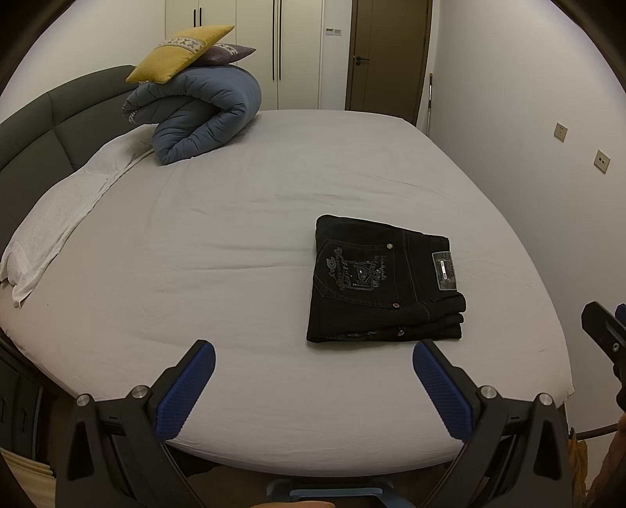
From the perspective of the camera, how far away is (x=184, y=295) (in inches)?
13.83

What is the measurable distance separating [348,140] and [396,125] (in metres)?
0.479

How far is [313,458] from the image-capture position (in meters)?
0.218

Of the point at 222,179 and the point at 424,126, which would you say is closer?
the point at 222,179

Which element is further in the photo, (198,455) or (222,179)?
(222,179)

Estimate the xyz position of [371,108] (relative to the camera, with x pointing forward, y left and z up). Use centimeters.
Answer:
(193.7, -59.5, 158.8)

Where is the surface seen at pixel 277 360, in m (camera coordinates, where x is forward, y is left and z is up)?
(0.303, 0.046, -0.123)

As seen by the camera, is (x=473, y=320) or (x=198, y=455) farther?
(x=473, y=320)

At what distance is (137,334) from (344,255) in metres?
0.370

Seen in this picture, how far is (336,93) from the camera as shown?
6.044ft

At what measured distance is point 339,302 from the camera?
1.161 ft

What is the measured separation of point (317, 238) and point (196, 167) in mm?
509

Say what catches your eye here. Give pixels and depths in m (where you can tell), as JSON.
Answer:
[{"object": "dark grey padded headboard", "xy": [46, 117]}, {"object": "mustard-yellow cushion", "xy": [179, 52]}, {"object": "black denim pants", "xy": [384, 284], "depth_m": 0.387}, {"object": "rolled blue quilt", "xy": [199, 113], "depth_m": 0.678}]

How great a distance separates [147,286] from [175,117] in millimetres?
708

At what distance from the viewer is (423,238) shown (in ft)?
1.442

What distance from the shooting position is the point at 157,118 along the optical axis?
25.88 inches

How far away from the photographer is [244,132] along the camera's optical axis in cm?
88.3

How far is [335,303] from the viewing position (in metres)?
0.352
